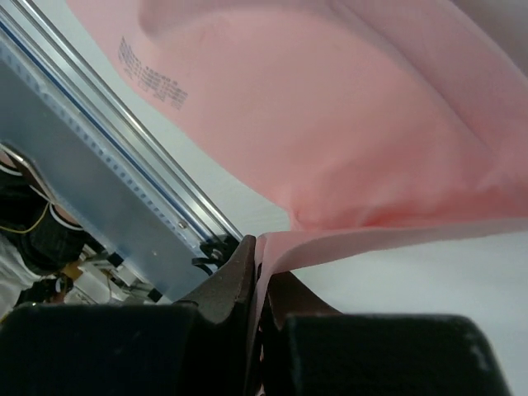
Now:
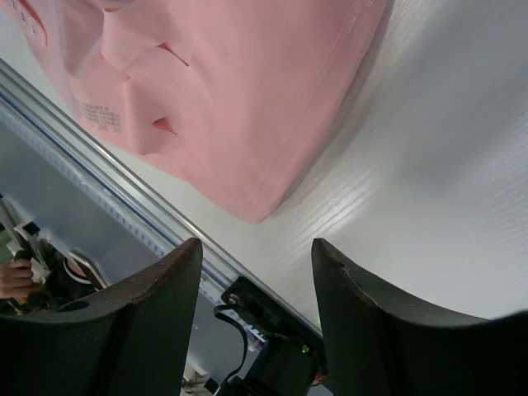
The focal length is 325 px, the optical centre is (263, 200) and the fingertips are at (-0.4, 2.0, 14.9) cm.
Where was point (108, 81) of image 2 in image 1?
[195, 63]
